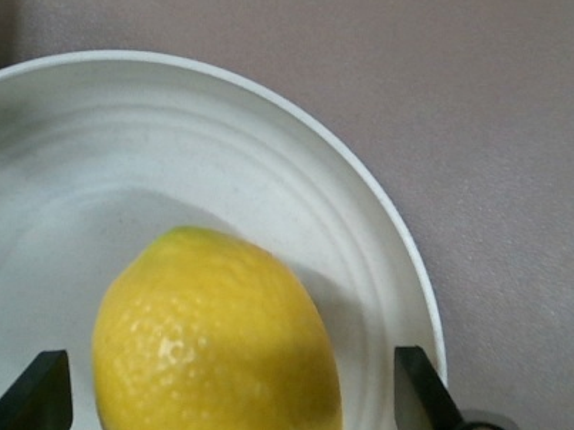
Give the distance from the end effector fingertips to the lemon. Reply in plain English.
About 1.7 inches straight-line.
